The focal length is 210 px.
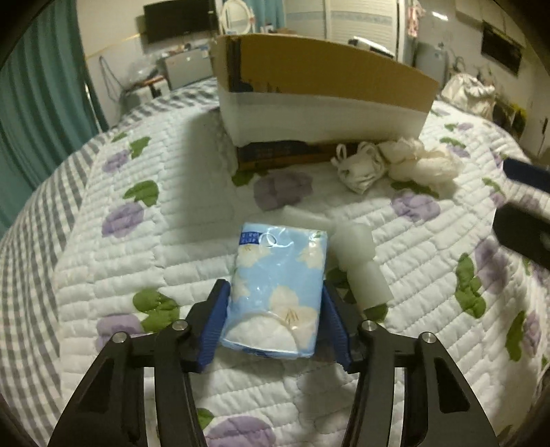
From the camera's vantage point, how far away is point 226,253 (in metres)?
0.133

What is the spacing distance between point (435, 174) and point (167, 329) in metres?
0.223

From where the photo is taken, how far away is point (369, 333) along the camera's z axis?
0.228 feet

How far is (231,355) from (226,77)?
16.9 centimetres

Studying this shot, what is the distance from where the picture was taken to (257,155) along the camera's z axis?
0.531 feet

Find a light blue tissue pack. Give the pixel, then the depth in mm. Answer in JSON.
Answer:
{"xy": [277, 289], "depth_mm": 103}

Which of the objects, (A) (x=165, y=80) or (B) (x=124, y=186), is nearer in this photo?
(B) (x=124, y=186)

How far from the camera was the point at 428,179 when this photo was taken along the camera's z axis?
0.150m

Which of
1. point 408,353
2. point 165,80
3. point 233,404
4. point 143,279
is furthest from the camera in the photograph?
point 165,80

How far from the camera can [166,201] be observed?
157mm

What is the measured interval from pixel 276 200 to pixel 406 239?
0.101 metres

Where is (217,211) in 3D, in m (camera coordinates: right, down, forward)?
(-0.040, -0.014, 0.152)

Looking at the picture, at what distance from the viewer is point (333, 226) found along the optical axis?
0.130 meters

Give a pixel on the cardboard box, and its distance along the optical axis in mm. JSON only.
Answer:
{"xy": [320, 100], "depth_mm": 129}

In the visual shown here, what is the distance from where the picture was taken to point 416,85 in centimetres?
12.8

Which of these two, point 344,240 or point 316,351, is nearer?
point 316,351

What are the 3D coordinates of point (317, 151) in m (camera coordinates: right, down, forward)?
(0.038, -0.068, 0.169)

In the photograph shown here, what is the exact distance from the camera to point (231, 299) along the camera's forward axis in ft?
0.340

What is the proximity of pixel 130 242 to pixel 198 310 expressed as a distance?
0.094 meters
